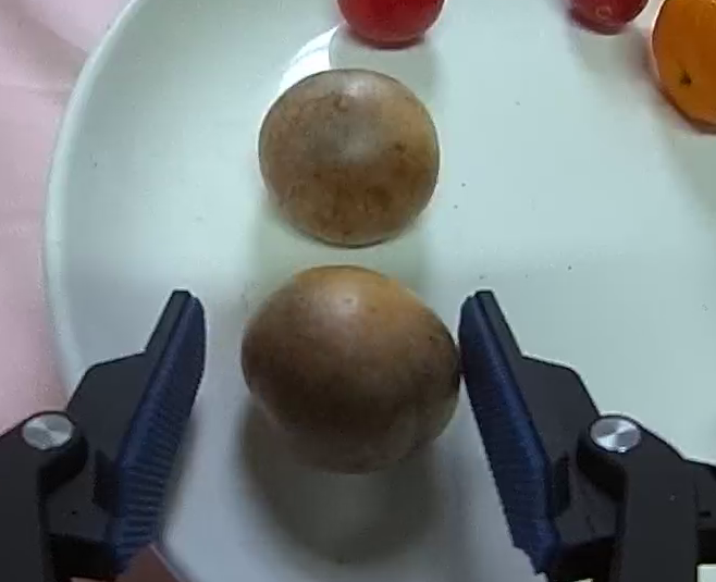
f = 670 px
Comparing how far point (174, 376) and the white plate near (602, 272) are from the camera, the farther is the white plate near (602, 272).
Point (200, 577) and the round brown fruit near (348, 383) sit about 0.04 metres from each other.
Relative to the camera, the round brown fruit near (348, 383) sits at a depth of 0.10 metres.
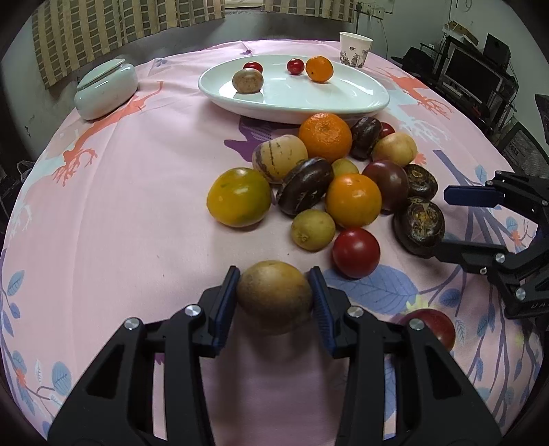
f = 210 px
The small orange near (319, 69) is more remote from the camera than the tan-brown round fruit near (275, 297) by 0.17 metres.
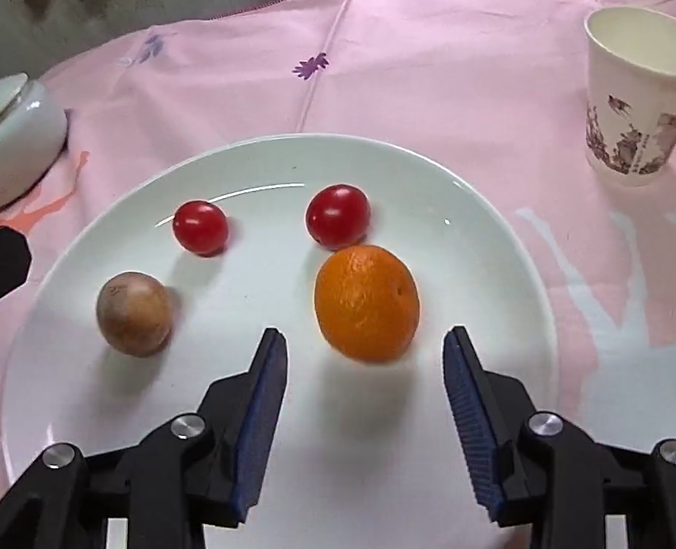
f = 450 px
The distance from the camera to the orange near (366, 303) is 0.17 metres.
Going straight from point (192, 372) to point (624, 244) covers 0.22 metres.
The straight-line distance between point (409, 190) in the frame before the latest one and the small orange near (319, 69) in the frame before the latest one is 0.23 metres.
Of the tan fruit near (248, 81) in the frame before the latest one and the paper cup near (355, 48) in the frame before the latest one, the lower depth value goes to the tan fruit.
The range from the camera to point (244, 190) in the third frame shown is 0.25 metres.
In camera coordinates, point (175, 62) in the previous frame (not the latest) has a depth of 0.36 metres.
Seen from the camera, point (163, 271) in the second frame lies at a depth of 0.12 metres.
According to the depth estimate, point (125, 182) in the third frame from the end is 0.14 metres from the camera.
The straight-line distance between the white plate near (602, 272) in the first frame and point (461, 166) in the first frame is 0.05 metres.
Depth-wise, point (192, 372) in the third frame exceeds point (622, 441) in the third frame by 0.06 metres.
